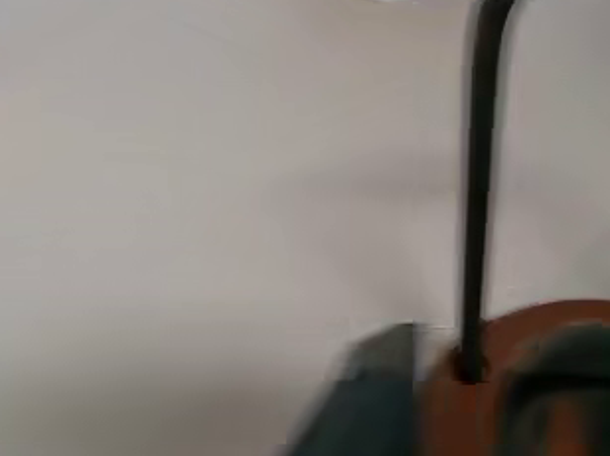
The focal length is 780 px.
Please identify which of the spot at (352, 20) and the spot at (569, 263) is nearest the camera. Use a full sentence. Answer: Comparing the spot at (352, 20) with the spot at (569, 263), the nearer to the camera is the spot at (569, 263).
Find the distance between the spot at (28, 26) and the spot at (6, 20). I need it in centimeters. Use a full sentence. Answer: The segment joining the spot at (28, 26) and the spot at (6, 20) has a length of 1.0 centimeters.
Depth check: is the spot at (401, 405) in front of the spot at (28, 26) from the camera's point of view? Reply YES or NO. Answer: YES
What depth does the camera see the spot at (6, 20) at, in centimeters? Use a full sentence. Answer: The scene depth at the spot at (6, 20) is 33.2 centimeters.
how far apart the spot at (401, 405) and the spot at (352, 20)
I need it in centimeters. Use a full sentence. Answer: From the spot at (401, 405) to the spot at (352, 20) it is 25.3 centimeters.
